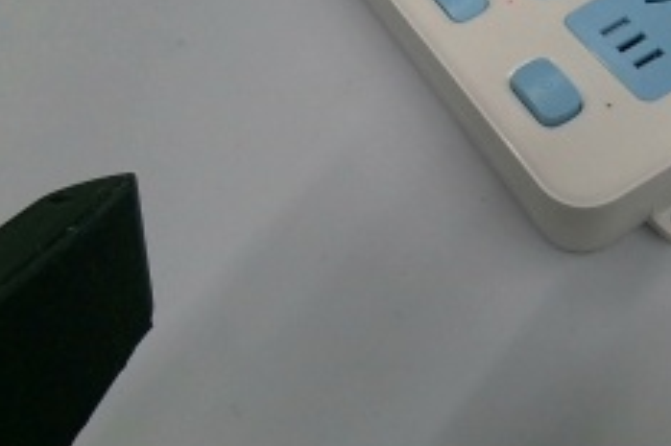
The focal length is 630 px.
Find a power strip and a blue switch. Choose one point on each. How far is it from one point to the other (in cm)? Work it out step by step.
Power strip: at (614, 76), depth ≈ 15.4 cm
Blue switch: at (542, 84), depth ≈ 15.4 cm
Offset across the image ≈ 1.8 cm
Depth offset = 15.4 − 15.4 = 0.0 cm
Total distance = √(offset across the image² + depth offset²) = √(1.8² + 0.0²) = 1.8 cm
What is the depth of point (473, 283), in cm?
16.7
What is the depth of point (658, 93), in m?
0.149
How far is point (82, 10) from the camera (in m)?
0.258
